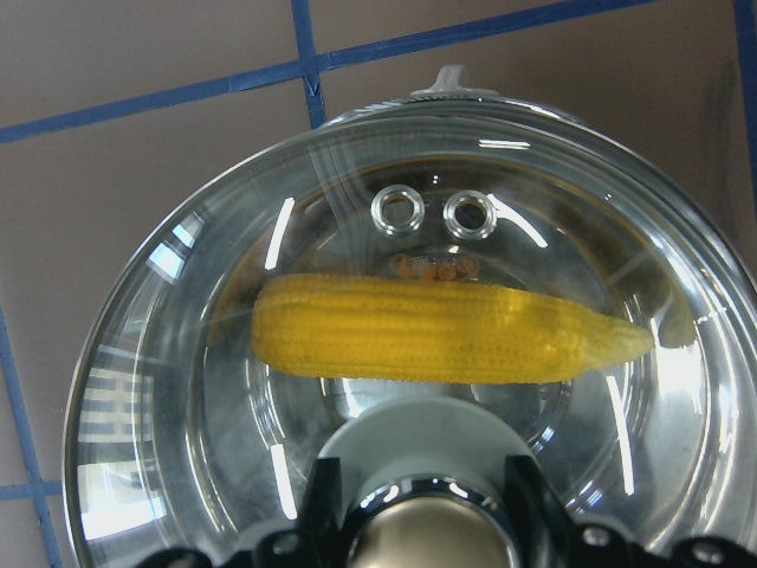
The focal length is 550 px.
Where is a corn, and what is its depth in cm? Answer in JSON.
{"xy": [319, 324], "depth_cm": 23.5}
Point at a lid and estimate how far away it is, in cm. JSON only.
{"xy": [195, 438], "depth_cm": 22.2}
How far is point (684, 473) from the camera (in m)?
0.217
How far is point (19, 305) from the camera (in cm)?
36.3
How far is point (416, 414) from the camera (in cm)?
15.1
